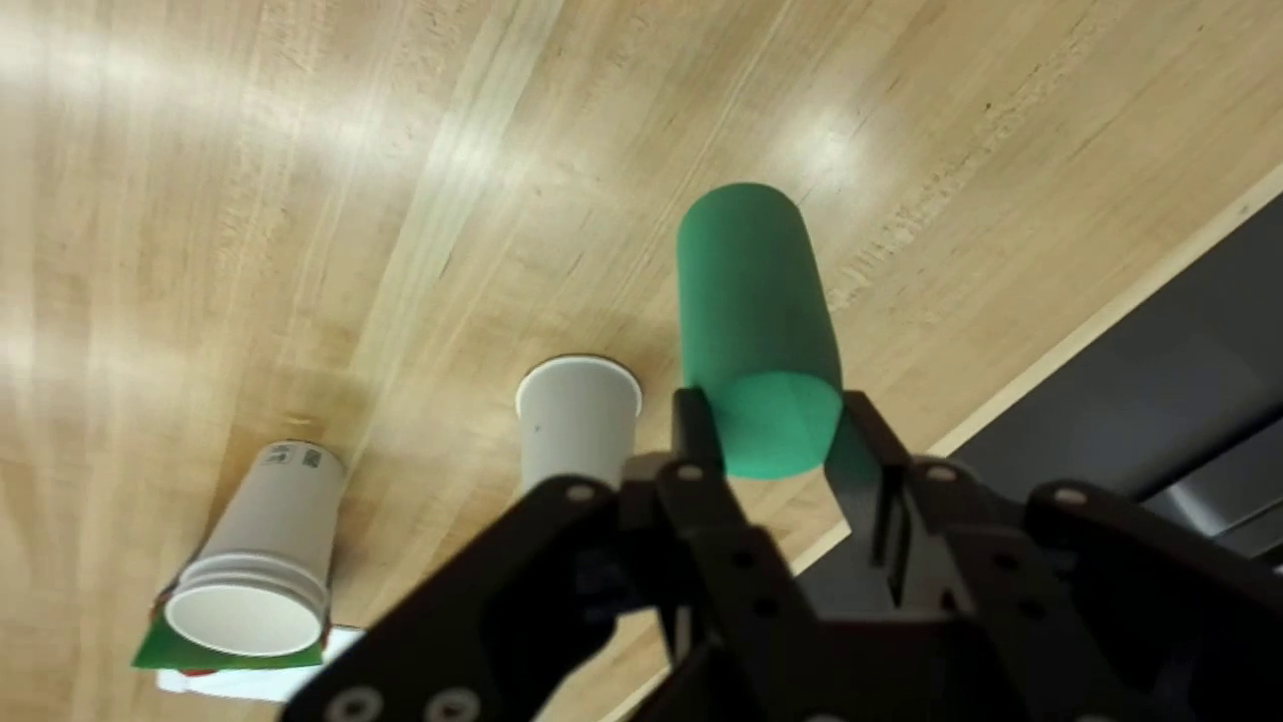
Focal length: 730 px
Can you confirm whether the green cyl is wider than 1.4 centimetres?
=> yes
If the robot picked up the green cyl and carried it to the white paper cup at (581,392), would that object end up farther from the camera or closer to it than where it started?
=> farther
